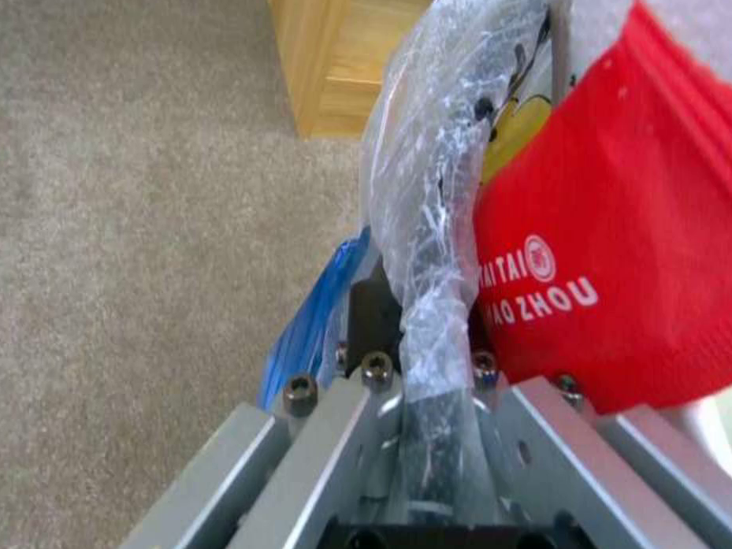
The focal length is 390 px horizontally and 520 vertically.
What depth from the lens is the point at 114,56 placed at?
551 millimetres

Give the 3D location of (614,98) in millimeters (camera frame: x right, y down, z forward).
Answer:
(42, -23, 65)

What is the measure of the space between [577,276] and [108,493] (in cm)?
44.3

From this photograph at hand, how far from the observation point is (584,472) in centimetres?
6.6

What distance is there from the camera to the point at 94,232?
45.4cm

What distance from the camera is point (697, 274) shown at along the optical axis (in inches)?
2.54

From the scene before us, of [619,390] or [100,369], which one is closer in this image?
[619,390]

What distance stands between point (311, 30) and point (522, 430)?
1.871 feet

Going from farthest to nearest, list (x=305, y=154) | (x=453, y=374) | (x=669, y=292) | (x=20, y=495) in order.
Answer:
1. (x=305, y=154)
2. (x=20, y=495)
3. (x=453, y=374)
4. (x=669, y=292)

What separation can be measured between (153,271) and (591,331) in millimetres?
487

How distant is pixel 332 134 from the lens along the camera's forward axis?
0.64 metres

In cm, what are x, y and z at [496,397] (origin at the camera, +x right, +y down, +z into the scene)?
(3.2, 2.3, 9.5)

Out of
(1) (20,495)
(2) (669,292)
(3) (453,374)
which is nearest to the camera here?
(2) (669,292)

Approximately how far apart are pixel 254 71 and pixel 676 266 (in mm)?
679

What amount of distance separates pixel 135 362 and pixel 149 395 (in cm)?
3.3

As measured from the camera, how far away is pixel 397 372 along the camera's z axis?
0.10 meters

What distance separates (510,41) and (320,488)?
96 millimetres

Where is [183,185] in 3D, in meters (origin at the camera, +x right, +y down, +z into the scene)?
(-0.245, -0.090, 0.522)

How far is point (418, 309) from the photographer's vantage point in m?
0.10

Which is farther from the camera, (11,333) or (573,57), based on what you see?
(11,333)

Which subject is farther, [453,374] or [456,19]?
[456,19]

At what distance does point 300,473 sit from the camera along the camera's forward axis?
0.07 metres

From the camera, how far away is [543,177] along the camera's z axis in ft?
0.27
